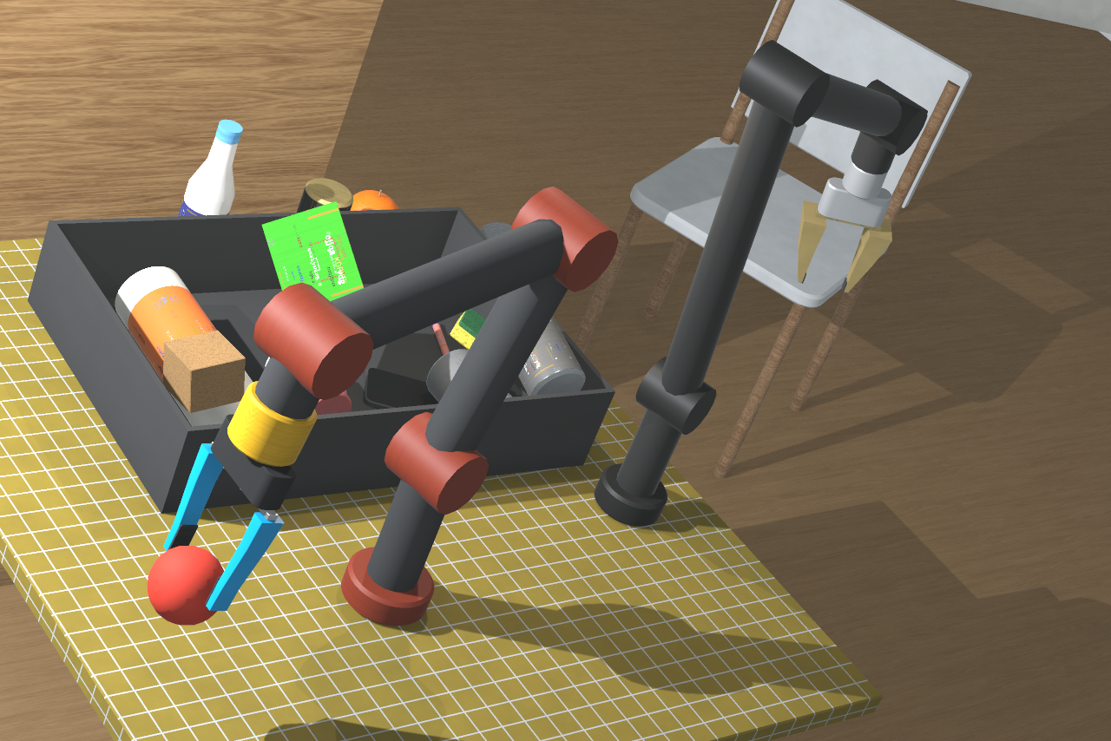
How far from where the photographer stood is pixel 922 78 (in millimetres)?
4784

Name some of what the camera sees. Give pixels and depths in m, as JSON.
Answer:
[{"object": "box", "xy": [203, 371], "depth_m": 2.720}]

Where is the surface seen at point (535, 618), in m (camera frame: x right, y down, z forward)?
(-0.023, 0.286, 2.798)

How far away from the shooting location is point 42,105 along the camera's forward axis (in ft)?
10.901

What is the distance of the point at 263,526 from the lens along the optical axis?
230.6 cm

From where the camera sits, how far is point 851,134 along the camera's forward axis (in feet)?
16.078

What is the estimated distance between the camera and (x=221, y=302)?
10.163ft

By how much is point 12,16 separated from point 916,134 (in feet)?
3.911

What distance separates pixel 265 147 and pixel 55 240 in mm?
764

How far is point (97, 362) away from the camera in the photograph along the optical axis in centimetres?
282.3

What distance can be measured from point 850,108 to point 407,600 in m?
0.753

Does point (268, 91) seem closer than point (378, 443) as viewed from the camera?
No

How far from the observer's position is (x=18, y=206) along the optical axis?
3413 mm

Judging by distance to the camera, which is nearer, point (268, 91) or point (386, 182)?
point (268, 91)

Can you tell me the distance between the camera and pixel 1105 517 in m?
5.254

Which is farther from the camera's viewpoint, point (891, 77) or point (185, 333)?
point (891, 77)

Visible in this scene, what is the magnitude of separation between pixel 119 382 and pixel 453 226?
2.093 feet

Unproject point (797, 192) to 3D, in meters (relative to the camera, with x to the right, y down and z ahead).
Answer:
(0.495, -0.365, 4.964)
